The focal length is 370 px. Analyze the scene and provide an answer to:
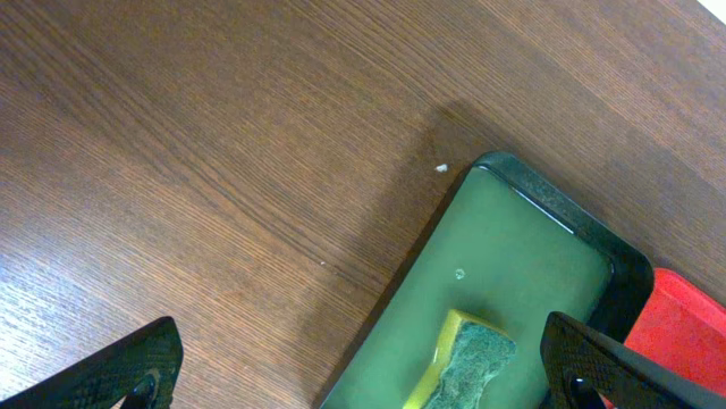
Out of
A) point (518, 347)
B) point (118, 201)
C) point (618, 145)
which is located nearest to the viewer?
point (118, 201)

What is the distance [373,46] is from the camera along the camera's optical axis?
1.016ft

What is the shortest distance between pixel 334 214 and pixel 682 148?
34.7cm

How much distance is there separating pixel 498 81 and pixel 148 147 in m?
0.30

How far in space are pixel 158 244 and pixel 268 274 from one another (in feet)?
0.28

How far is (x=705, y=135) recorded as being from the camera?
0.36m

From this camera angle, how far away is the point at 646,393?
62 millimetres

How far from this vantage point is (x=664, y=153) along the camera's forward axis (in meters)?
0.35

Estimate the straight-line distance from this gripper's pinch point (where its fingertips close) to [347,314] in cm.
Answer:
21.2

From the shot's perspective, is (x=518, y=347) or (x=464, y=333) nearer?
(x=464, y=333)

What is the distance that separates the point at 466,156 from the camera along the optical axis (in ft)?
1.05

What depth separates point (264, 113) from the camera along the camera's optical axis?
293 mm

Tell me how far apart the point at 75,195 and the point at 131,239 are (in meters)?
0.05

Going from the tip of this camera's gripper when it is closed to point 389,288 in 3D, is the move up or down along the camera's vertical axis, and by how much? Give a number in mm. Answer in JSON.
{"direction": "down", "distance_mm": 34}

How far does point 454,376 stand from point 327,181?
0.19 meters

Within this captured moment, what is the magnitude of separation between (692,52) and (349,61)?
1.127 ft

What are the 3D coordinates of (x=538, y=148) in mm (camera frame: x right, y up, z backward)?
(158, 52, -332)

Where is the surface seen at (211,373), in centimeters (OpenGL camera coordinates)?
(-11.7, -12.9, -28.1)

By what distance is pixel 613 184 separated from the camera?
0.34 meters

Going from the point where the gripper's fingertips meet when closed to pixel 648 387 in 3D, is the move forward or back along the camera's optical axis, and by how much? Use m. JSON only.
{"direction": "back", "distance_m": 0.033}

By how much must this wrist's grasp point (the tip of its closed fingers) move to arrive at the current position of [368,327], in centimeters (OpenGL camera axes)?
(0.4, -6.6, -20.7)

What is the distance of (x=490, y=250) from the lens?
12.55 inches

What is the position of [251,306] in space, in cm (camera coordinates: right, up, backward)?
(-8.8, -7.9, -28.8)

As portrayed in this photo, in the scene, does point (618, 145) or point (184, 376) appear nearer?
point (184, 376)

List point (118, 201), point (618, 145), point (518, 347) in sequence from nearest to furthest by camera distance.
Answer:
point (118, 201), point (518, 347), point (618, 145)

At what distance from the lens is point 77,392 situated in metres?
0.06

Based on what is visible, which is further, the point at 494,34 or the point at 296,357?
the point at 494,34
